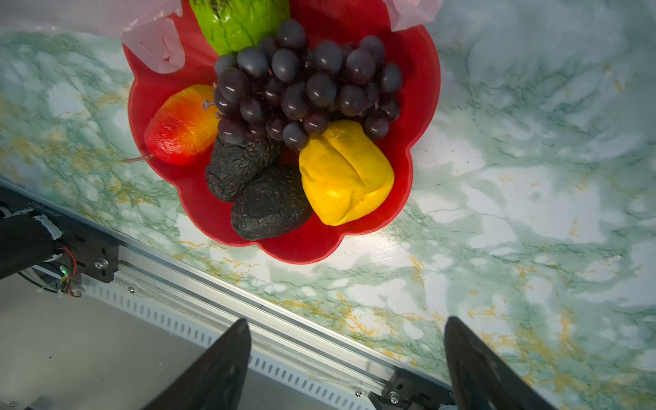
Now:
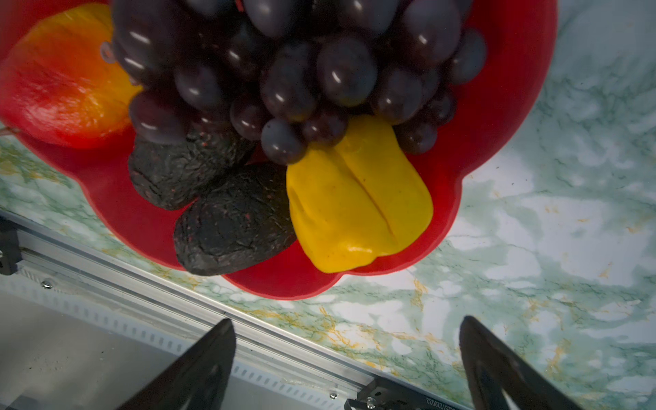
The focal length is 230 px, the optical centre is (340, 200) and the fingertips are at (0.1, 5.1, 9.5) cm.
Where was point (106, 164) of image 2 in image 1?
[191, 175]
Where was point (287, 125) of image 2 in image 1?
[296, 125]
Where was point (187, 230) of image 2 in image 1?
[240, 204]
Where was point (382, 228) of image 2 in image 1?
[352, 176]
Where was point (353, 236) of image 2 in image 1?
[335, 183]
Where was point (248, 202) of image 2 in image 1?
[277, 185]
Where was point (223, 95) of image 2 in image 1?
[262, 114]
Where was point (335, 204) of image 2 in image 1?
[326, 165]
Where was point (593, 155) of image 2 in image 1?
[522, 131]
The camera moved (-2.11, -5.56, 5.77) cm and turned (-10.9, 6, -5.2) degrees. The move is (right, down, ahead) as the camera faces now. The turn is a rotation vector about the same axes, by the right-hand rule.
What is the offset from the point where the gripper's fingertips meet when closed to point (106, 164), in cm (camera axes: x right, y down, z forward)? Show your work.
Match in image 1: (191, 175)
Lens distortion: small
With the camera's turn undone = (191, 175) rotated by (10.9, -6, 5.2) degrees = (151, 109)
Parallax in y = 109 − 164 = -55 px
Pixels from centre = 109 − 200 = -91 px
Depth = (focal length × move down − pixels from centre × move ahead) ÷ parallax = (230 × (-5.56) − (-91) × 5.77) ÷ (-55) = (-1278.8 − (-525.07)) ÷ (-55) = -753.73 ÷ (-55) = 13.7 cm
Right of the camera ≈ -14.1 cm
Down from the camera ≈ -2.0 cm
Offset = (right, down, depth) − fingertips = (-14.1, -2.0, 13.7) − (0.1, 5.1, 9.5) = (-14.2, -7.1, 4.2) cm
Between the fingers? no
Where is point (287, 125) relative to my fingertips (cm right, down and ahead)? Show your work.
Match in image 1: (296, 125)
Lens distortion: small
With the camera's turn undone = (296, 125) rotated by (10.9, -6, 5.2) degrees = (275, 64)
Parallax in y = 64 − 125 = -61 px
Pixels from centre = 64 − 200 = -136 px
Depth = (focal length × move down − pixels from centre × move ahead) ÷ parallax = (230 × (-5.56) − (-136) × 5.77) ÷ (-61) = (-1278.8 − (-784.72)) ÷ (-61) = -494.08 ÷ (-61) = 8.1 cm
Right of the camera = (x − centre x) × depth ÷ focal length = (287 − 340) × 8.1 ÷ 230 = -1.9 cm
Down from the camera = (y − centre y) × depth ÷ focal length = (125 − 200) × 8.1 ÷ 230 = -2.6 cm
Offset = (right, down, depth) − fingertips = (-1.9, -2.6, 8.1) − (0.1, 5.1, 9.5) = (-2.0, -7.7, -1.4) cm
Between the fingers? no
